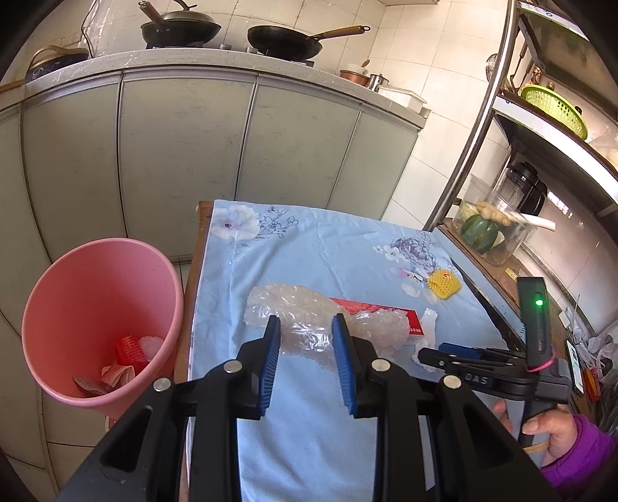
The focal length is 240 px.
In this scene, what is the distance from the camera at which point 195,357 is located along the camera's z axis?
0.601 feet

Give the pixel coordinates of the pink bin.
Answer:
[77,309]

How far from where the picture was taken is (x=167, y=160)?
1.858 feet

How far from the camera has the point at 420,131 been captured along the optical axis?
0.901m

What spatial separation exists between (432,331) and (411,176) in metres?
0.941

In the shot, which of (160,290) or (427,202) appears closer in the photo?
(160,290)

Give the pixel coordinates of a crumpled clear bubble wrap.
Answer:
(305,312)

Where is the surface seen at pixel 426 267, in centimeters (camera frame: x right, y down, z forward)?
(23.8, 0.9, 43.5)

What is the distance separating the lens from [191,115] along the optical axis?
1.682ft

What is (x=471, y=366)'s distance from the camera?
15.6cm

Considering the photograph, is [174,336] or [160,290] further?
[160,290]

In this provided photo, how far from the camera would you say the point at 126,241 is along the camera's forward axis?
246 mm

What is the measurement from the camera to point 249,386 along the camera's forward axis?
2.88 inches

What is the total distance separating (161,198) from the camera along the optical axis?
63.5 cm

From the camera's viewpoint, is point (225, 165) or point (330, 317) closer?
point (330, 317)

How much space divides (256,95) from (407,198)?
828 millimetres

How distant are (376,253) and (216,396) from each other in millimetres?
386

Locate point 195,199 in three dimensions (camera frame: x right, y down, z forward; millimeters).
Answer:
(-367, -206, 700)

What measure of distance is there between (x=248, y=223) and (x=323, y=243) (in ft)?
0.410
